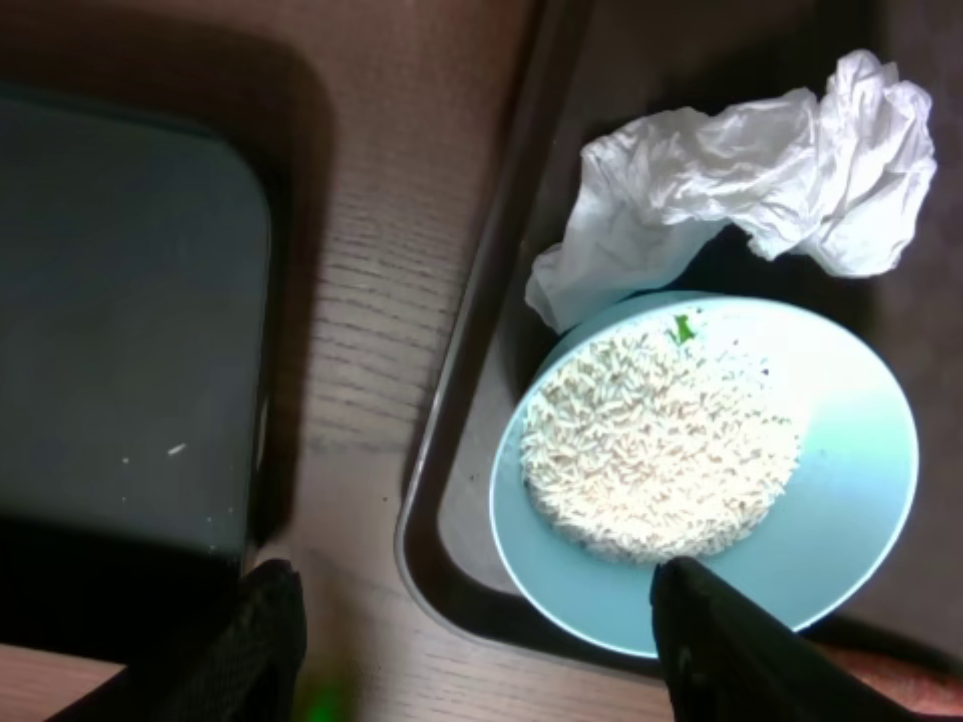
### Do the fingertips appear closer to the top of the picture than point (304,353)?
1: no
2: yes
1: no

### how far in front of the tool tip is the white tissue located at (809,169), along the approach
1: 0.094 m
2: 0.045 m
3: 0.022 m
1: 0.094 m

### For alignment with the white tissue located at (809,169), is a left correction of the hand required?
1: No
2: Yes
1: No

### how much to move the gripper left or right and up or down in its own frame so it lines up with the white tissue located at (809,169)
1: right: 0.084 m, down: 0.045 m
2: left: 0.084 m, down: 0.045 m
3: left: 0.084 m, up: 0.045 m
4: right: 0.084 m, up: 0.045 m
4: right: 0.084 m, up: 0.045 m

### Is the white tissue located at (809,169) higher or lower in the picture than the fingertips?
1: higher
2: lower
1: higher

